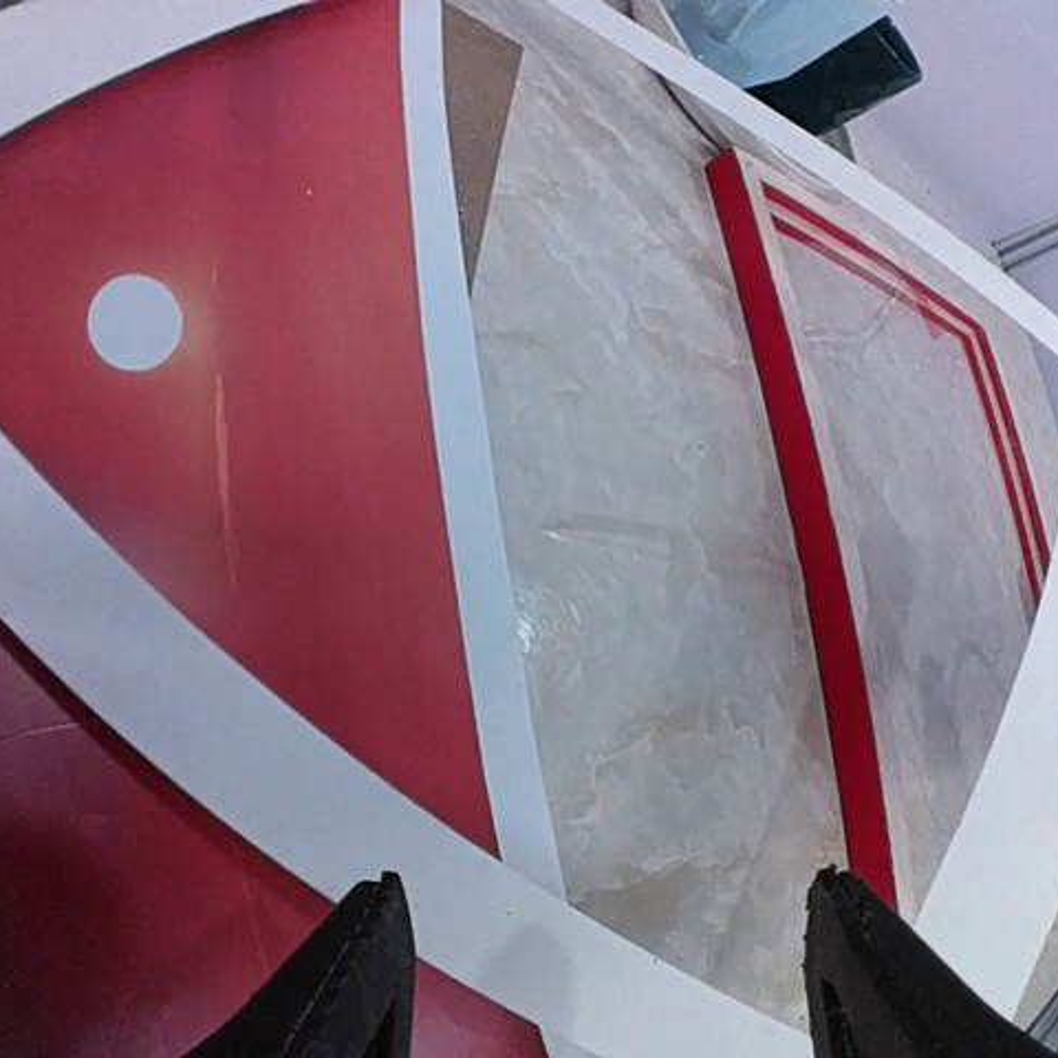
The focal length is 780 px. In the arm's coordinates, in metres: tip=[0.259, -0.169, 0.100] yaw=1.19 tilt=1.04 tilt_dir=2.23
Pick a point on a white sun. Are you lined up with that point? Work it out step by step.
White sun: pixel (137, 318)
Going straight down, the gripper lands at: (343, 875)
Error right in the image ≈ -0.069 m
Error up in the image ≈ 0.121 m
Image right, in the arm's axes = (cos(yaw), sin(yaw)) = (cos(1.19), sin(1.19)) = (0.372, 0.928)
Image up, in the arm's axes = (-sin(yaw), cos(yaw)) = (-0.928, 0.372)
Move = error right × image right + error up × image up = -0.069 × (0.372, 0.928) + 0.121 × (-0.928, 0.372) = (-0.138, -0.019) m
Target = tip + move = (0.259, -0.169) + (-0.138, -0.019) = (0.121, -0.188) m
Length of the move = √((-0.138)² + (-0.019)²) = 0.139 m
Lined up (within 0.02 m)? 0.139 ≥ 0.02, so no
